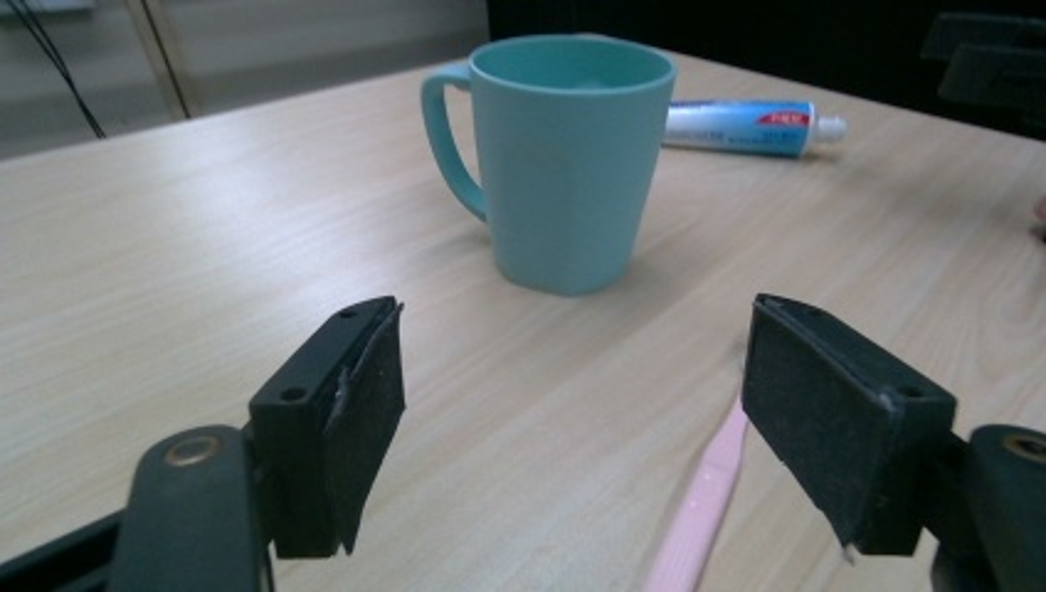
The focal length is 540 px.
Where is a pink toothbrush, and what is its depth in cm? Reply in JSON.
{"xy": [701, 509], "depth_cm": 17.3}
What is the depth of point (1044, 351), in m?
0.235
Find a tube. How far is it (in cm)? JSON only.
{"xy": [736, 127], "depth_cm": 38.0}
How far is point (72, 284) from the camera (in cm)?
26.3
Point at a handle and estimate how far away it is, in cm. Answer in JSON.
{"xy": [452, 75], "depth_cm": 24.4}
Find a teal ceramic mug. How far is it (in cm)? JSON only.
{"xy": [571, 92], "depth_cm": 19.2}
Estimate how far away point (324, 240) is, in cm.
29.8
